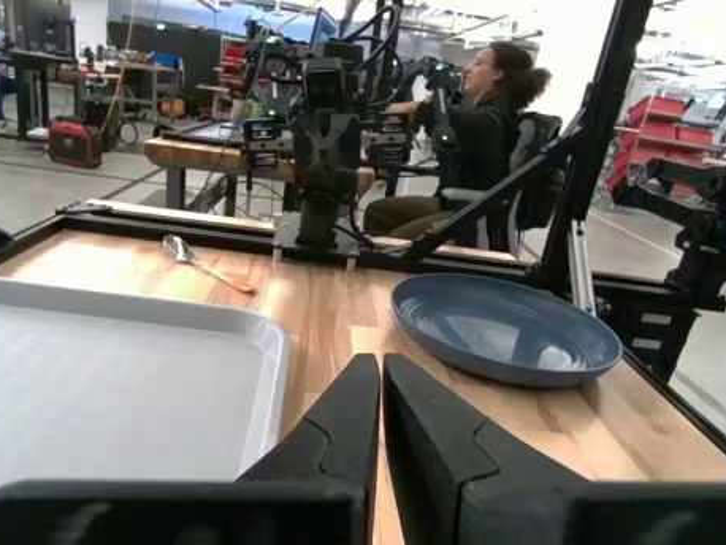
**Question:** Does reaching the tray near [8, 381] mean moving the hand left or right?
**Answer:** left

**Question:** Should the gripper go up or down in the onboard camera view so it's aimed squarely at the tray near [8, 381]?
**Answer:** down

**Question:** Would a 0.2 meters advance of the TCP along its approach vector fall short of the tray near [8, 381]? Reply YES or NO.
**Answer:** YES

